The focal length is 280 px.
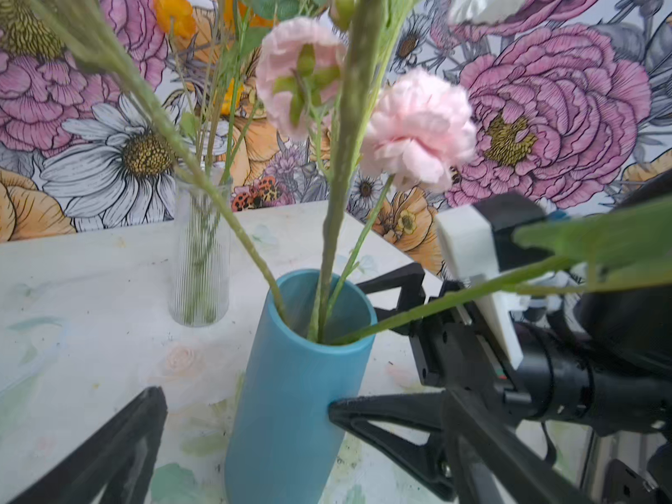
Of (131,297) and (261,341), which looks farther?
(131,297)

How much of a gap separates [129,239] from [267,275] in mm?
466

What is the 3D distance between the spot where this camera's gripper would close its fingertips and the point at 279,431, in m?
0.110

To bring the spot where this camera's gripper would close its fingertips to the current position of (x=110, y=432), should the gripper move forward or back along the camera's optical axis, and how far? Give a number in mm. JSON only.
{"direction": "back", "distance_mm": 27}

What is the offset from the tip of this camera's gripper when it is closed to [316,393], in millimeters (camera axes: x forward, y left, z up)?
(71, 1, -28)

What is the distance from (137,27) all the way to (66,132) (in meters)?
0.196

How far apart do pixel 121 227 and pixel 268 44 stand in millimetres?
500

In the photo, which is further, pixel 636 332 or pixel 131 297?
pixel 131 297

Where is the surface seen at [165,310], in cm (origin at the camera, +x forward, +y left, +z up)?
(39.4, 25.4, -8.1)

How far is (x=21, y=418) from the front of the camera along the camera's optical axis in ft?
0.804

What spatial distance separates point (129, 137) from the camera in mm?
468

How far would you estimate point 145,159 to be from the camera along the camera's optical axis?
504 mm

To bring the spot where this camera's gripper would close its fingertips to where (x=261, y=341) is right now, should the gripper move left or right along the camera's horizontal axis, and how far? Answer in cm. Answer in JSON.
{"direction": "left", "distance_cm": 3.5}

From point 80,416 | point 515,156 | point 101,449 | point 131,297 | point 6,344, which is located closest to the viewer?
point 101,449

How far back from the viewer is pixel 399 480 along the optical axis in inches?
12.86

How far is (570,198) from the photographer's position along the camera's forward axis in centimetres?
59.1

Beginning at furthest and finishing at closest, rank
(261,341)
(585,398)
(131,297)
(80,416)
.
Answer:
(131,297) > (80,416) > (585,398) > (261,341)

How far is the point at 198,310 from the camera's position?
381 millimetres

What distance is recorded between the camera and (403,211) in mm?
833

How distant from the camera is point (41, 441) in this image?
23.9 centimetres

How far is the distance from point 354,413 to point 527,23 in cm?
73.4

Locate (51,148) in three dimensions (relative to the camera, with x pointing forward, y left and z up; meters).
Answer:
(0.401, 0.461, 0.156)

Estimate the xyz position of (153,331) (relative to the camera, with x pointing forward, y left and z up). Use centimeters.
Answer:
(36.2, 25.1, -10.1)

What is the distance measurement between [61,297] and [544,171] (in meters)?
0.855

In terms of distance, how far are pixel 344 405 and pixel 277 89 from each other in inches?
8.06

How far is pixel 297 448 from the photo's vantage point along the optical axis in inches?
7.37

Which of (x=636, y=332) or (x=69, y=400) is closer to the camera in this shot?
(x=636, y=332)
